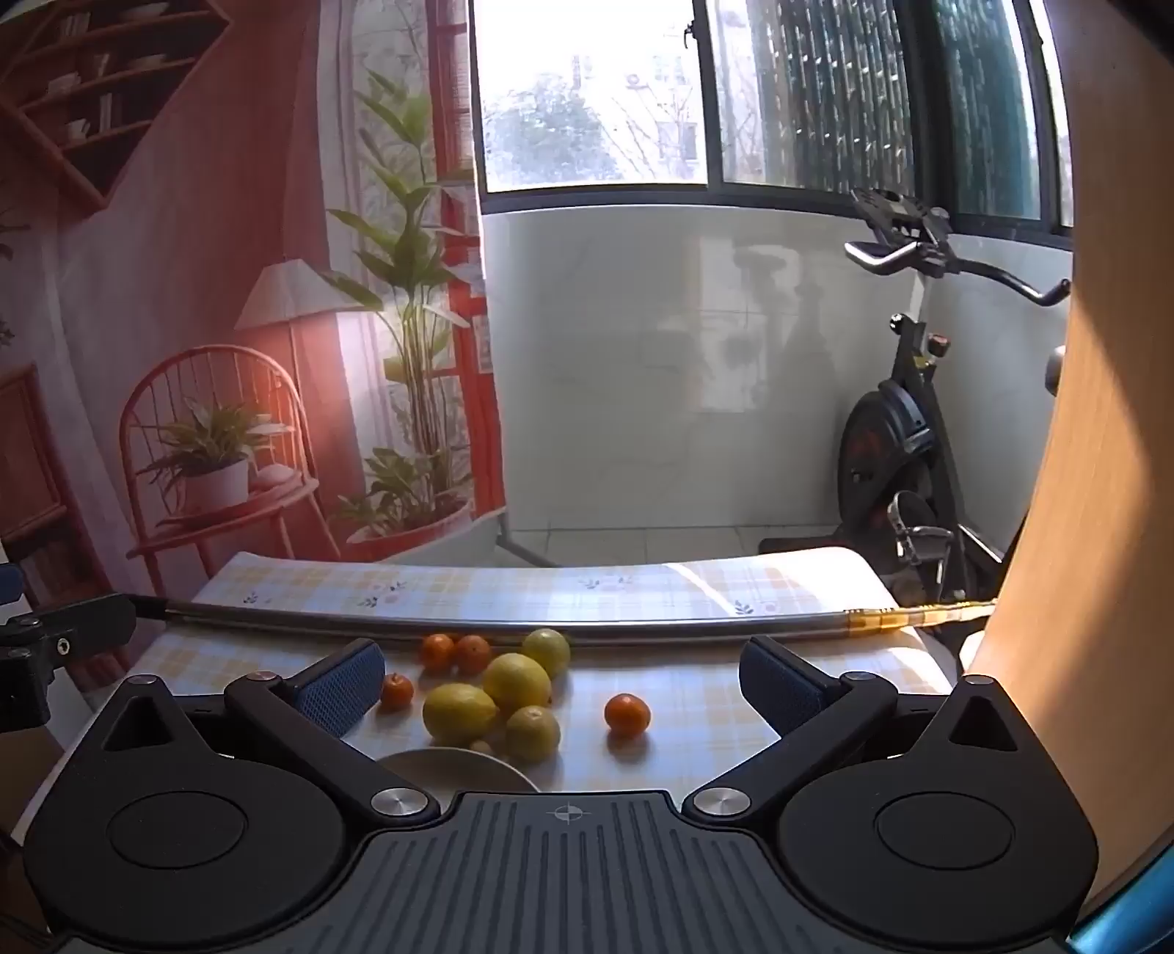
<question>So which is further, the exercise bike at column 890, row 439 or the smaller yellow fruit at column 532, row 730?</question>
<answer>I'd go with the exercise bike.</answer>
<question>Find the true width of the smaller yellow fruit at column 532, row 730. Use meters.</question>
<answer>About 0.045 meters across.</answer>
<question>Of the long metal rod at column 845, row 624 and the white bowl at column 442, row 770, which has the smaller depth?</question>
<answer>The white bowl, it seems.</answer>
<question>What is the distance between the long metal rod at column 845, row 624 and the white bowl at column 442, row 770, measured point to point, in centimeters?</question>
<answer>Around 42.5 centimeters.</answer>
